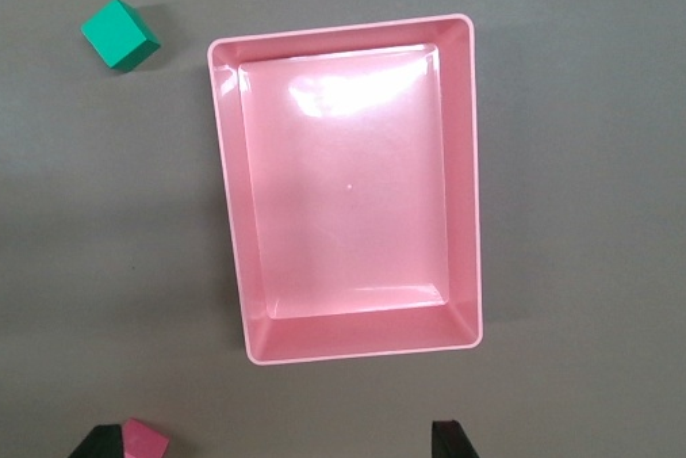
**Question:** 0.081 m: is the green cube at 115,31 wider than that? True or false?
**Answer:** false

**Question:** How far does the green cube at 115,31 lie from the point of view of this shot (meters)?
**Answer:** 0.516

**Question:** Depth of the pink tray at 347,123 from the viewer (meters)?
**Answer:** 0.578

